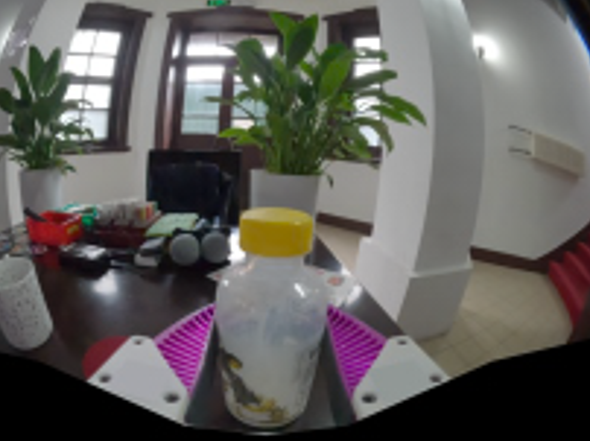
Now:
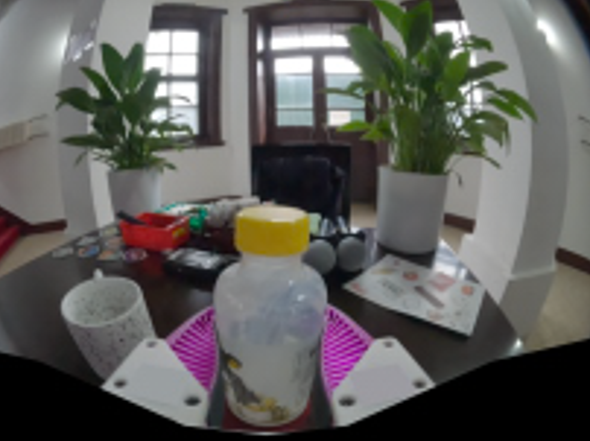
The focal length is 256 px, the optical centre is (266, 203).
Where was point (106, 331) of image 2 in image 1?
[9, 294]
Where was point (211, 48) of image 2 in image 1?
[130, 51]
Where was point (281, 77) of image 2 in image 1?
[192, 84]
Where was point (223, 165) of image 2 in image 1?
[126, 170]
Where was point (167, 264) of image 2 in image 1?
[61, 255]
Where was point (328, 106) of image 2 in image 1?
[233, 115]
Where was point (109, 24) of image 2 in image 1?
[45, 22]
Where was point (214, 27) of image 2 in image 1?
[137, 30]
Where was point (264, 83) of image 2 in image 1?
[174, 89]
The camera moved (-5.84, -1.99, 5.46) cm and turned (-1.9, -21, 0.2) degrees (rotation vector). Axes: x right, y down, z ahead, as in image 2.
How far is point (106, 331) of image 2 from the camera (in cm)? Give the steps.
Same point in image 1: (9, 294)
Lens distortion: too large to triangulate
Depth by eye ≈ 15.5 cm
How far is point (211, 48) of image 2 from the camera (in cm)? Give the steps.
Same point in image 1: (130, 51)
Lens distortion: too large to triangulate
Depth by eye ≈ 306.4 cm
